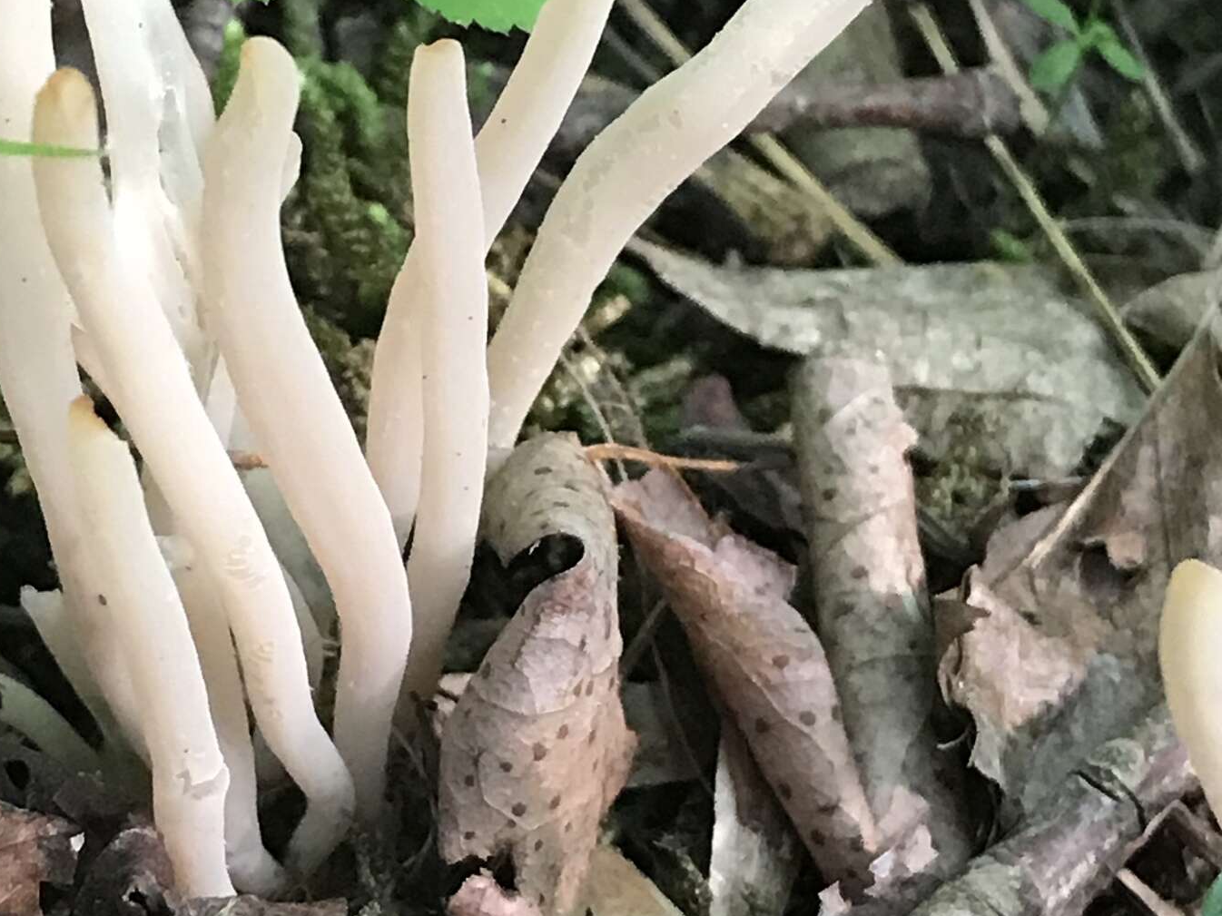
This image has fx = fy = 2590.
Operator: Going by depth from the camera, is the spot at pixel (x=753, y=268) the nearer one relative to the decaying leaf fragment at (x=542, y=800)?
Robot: No.
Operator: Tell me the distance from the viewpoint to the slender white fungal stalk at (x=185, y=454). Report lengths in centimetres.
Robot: That's 21.1 centimetres.
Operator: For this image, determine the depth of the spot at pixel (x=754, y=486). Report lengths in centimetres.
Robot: Looks like 28.6 centimetres.
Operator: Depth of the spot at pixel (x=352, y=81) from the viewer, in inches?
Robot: About 12.4 inches from the camera.
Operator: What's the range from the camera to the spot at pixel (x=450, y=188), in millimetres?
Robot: 213 millimetres or so.
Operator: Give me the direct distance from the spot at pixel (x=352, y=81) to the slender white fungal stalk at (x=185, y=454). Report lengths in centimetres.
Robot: Around 11.2 centimetres.
